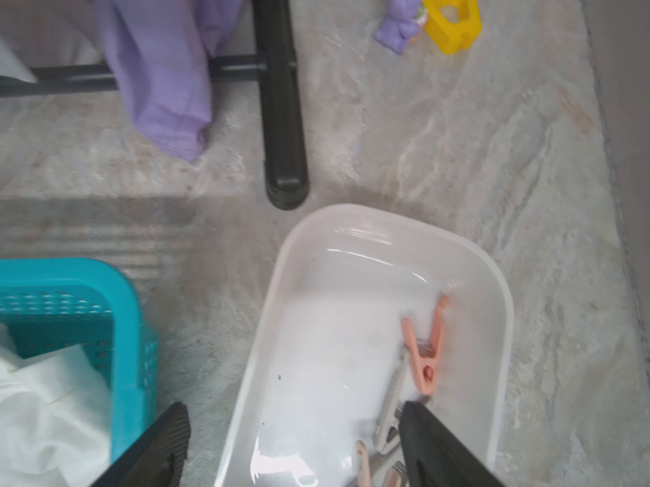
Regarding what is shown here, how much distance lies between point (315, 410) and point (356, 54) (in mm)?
328

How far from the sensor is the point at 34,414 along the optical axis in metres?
0.142

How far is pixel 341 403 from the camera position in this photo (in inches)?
9.01

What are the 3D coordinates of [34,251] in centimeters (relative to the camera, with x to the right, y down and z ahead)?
(-26.4, 0.6, 21.8)

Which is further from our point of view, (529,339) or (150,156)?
(529,339)

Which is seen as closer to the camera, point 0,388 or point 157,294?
point 0,388

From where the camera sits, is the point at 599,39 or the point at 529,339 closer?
the point at 529,339

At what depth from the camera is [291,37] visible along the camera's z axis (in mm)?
255

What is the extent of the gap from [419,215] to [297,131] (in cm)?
13.7

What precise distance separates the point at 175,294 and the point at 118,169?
127mm

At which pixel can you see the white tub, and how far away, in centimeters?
(330, 338), 23.8 centimeters

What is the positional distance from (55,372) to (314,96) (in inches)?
11.63

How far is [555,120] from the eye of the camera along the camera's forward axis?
12.59 inches

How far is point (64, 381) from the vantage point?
145 mm

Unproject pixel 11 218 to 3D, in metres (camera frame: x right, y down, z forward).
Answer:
(-0.289, -0.022, 0.220)

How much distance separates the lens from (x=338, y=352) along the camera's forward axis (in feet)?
0.776

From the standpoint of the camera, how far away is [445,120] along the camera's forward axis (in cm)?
30.2

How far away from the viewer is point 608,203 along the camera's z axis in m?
0.311
